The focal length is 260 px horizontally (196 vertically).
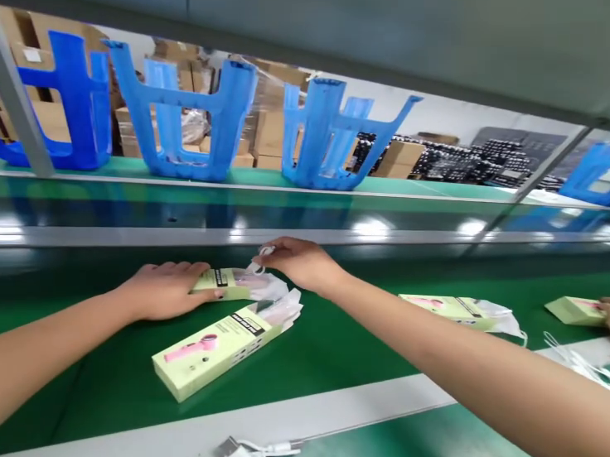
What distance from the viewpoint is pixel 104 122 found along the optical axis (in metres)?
0.86

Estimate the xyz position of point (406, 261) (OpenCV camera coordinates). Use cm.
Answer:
(62.6, 28.3, 171.9)

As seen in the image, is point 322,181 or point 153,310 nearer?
point 153,310

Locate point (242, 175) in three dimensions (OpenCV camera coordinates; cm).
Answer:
(-26.0, -29.1, 107.4)

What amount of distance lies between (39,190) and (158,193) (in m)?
0.35

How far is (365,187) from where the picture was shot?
1.60 meters

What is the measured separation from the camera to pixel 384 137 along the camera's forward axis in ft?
3.26

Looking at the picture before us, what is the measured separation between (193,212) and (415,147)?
195.16 inches

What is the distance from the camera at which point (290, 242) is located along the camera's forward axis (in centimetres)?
35.3

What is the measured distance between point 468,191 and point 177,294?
1.80 meters

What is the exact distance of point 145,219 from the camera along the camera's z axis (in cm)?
98.2

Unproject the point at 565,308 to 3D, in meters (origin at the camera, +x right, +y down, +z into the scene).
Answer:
(0.474, 0.198, 0.534)

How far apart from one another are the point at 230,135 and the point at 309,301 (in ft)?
2.38

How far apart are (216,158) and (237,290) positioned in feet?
2.23

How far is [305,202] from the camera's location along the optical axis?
1.12 metres

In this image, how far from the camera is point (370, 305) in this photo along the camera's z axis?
261 millimetres

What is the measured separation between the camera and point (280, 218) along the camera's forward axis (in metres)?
1.20

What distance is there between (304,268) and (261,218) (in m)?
0.92

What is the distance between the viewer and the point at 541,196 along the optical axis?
177.9 centimetres
